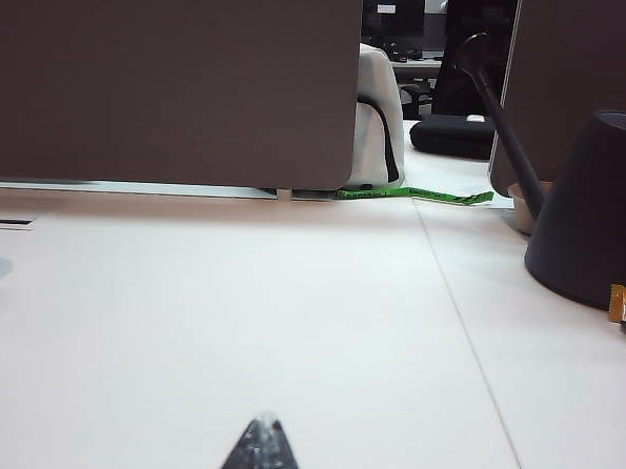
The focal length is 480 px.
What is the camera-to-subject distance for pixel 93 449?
0.297 m

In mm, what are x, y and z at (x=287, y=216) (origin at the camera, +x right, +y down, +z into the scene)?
(-36, -26, 671)

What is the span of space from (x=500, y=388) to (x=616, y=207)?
21.1 cm

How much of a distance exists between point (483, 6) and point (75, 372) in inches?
120.38

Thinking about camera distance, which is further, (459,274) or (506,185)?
(506,185)

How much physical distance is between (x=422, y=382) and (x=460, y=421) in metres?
0.042

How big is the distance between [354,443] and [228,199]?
0.486 m

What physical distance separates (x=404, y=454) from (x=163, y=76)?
563 millimetres

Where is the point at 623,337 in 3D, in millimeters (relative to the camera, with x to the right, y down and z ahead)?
(273, 90, 425)

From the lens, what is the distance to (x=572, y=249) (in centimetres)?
47.6

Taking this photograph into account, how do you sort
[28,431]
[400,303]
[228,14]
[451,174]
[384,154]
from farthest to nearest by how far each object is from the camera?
[451,174] > [384,154] > [228,14] > [400,303] > [28,431]

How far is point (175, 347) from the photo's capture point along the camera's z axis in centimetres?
39.2

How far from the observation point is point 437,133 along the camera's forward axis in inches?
40.42

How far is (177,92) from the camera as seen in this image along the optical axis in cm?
66.0

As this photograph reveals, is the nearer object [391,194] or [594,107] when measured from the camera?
[594,107]

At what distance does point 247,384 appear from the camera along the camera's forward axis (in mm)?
355

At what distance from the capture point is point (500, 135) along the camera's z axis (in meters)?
0.611

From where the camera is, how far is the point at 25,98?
67.4 centimetres

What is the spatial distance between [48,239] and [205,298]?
0.814 feet

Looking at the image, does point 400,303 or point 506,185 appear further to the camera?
point 506,185

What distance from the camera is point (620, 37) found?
1.964 ft

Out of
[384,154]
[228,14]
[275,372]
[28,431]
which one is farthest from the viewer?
[384,154]

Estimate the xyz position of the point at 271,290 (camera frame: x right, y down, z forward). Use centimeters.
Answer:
(-4.1, 5.7, 48.2)
